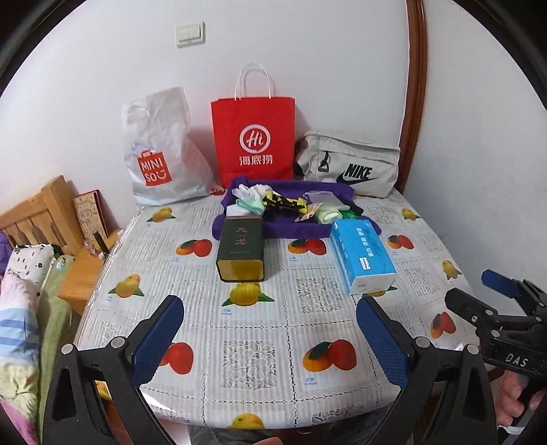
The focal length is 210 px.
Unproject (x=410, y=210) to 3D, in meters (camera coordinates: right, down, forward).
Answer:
(0.468, -0.090, 0.583)

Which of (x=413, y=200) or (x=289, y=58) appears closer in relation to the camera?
(x=289, y=58)

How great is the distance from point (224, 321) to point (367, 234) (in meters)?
0.313

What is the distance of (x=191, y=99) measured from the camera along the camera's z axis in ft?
1.740

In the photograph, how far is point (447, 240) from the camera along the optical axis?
1.848ft

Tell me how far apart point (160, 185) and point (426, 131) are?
94.8cm

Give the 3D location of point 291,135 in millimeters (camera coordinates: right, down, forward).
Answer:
(61, -292, 550)

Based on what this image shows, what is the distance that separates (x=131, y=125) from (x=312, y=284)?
556 millimetres

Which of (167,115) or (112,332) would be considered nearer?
(112,332)

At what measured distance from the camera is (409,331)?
0.286 meters

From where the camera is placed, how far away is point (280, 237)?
46.8 cm

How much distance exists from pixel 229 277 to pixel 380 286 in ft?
0.918

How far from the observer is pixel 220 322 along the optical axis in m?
0.314

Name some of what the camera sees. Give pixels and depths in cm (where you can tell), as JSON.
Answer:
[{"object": "bench", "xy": [274, 329], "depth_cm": 31.0}, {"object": "wooden headboard", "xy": [41, 212]}, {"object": "red paper bag", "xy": [253, 140], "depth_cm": 54.6}, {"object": "white MINISO plastic bag", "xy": [161, 151], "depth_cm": 44.0}, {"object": "grey Nike pouch", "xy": [352, 166], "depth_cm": 57.6}, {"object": "dark green tin", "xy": [241, 248], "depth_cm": 35.6}]

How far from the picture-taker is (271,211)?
54.1 centimetres

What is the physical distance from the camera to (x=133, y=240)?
45.7cm

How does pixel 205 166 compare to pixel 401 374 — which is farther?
pixel 205 166

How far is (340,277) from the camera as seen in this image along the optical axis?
389 millimetres
